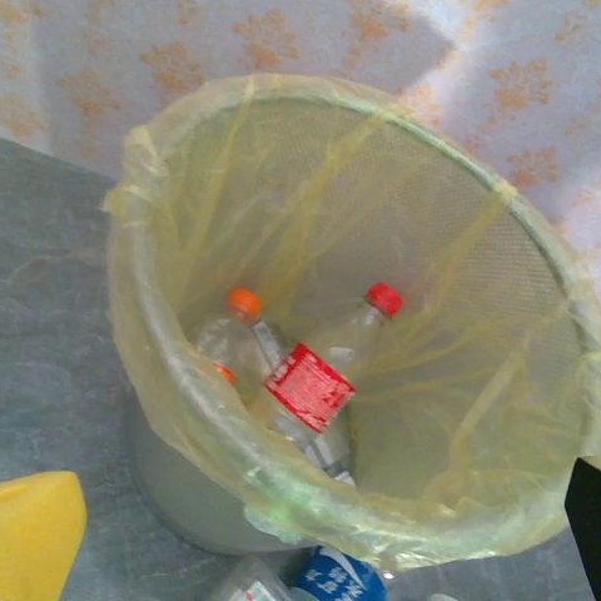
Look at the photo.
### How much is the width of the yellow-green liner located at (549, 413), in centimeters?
25.1 centimeters

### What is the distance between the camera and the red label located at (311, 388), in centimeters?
37.3 centimeters

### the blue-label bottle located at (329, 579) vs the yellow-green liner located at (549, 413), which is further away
The blue-label bottle

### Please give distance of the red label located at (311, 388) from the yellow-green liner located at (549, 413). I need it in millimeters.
169 millimeters

